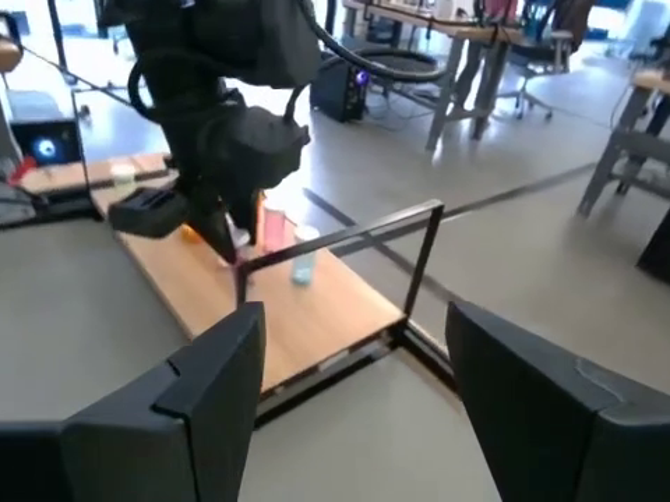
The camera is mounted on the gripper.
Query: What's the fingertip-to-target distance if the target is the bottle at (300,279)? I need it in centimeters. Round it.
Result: 39
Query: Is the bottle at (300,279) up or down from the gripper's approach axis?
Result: down
